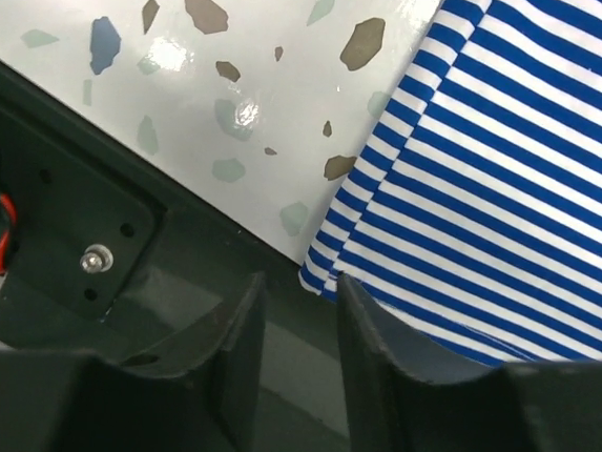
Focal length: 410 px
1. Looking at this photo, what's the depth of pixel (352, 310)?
105 millimeters
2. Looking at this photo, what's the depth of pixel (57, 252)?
189 millimeters
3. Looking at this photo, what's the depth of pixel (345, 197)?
174 millimeters
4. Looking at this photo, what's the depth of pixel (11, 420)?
30 millimeters
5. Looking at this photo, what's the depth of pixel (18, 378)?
32 millimeters
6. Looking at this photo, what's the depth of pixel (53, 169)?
176 millimeters
